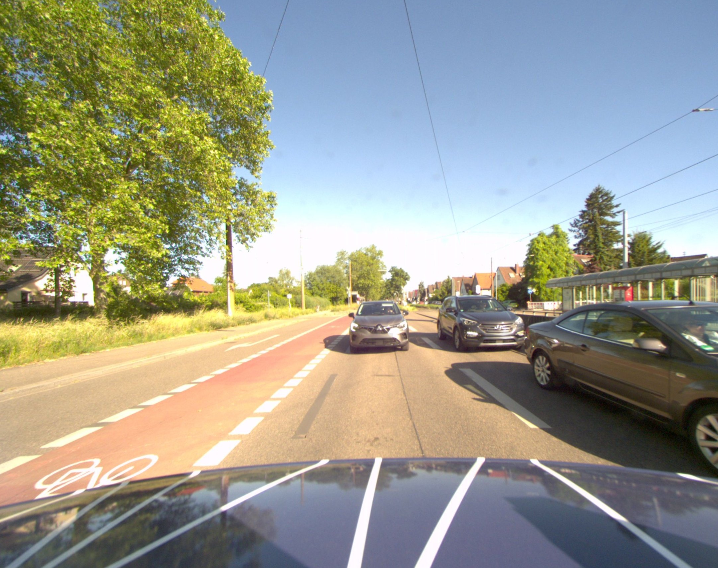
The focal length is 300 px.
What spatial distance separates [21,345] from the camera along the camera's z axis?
345 inches

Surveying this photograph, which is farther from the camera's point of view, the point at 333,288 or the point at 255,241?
the point at 333,288

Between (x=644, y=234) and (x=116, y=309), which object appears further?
(x=644, y=234)

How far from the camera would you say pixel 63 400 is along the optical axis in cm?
605

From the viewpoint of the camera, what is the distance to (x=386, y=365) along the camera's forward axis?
7623 millimetres

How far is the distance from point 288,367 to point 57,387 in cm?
469

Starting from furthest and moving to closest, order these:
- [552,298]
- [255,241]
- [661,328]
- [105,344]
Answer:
[552,298], [255,241], [105,344], [661,328]

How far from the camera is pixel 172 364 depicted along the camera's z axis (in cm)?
922

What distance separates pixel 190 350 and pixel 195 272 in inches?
348

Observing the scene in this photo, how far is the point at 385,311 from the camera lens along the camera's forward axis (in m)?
10.8

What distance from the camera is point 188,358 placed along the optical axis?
1023cm

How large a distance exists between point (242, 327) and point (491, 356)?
52.0ft

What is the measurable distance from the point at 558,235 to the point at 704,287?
1480 inches

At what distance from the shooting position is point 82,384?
7173 mm

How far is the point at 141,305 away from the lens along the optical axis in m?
16.0

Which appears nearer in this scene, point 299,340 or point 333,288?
point 299,340

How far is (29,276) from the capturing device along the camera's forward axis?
3326 centimetres

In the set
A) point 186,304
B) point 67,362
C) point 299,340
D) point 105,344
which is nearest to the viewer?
point 67,362

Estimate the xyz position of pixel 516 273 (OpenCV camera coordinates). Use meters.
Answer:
(39.53, -2.48, 73.76)

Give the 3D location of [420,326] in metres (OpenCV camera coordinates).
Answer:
(3.79, 2.64, 18.21)

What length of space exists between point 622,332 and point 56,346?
13329 mm

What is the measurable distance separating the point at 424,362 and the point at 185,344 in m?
9.93

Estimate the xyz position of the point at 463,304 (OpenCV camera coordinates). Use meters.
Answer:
(3.49, 0.70, 9.83)
